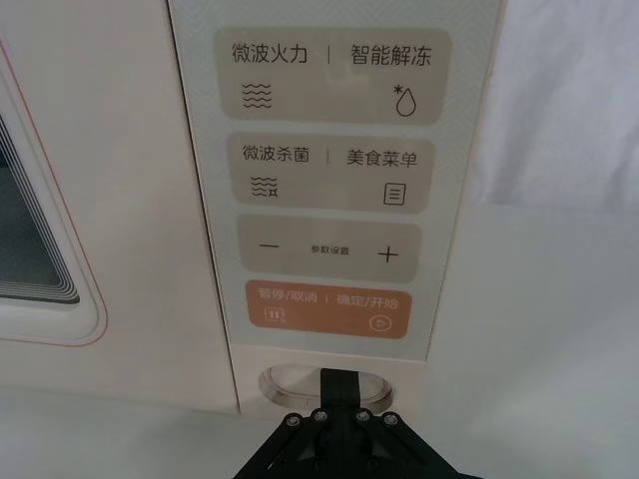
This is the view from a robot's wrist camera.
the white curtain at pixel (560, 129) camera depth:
43.3 cm
